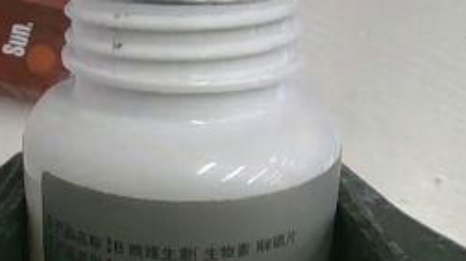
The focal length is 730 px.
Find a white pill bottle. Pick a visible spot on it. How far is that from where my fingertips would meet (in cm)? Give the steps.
Where the fingertips would meet: pixel (182, 171), depth ≈ 14.9 cm
White pill bottle: pixel (183, 167), depth ≈ 9.5 cm
Forward = object depth - fingertip depth = 9.5 - 14.9 = -5.4 cm
Right of the fingertips ≈ 0.0 cm
Down from the fingertips ≈ -0.7 cm
Distance = √(forward² + right² + down²) = √((-5.4)² + 0.0² + (-0.7)²) = 5.4 cm
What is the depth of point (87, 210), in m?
0.098
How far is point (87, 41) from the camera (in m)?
0.101
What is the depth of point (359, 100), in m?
0.273
